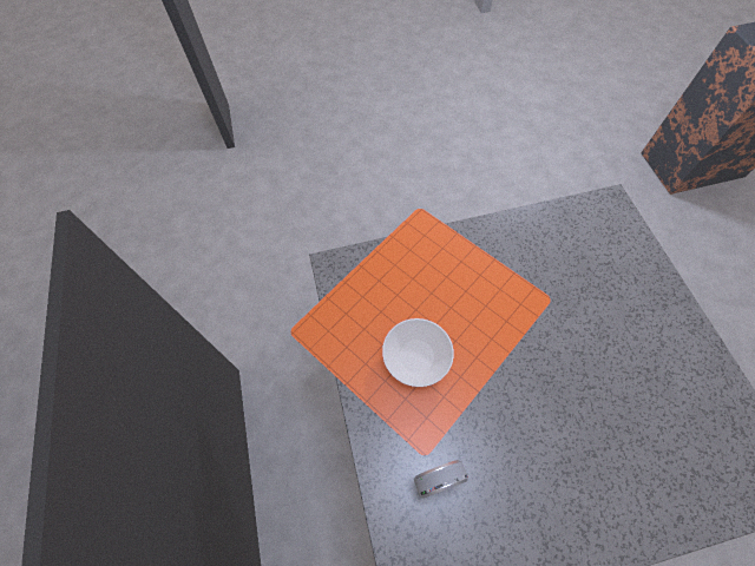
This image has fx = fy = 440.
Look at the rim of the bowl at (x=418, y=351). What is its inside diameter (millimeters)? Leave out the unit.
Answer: 129
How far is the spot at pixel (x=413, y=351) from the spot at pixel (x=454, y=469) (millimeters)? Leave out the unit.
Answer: 237
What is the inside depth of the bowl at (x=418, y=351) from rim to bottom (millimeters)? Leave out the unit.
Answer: 30
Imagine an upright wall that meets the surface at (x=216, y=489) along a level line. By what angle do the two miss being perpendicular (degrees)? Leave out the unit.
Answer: 90
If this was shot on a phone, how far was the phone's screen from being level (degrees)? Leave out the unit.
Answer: 27
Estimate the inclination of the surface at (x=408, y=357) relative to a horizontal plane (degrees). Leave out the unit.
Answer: 0
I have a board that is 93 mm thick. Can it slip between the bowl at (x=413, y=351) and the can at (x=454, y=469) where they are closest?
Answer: Yes.
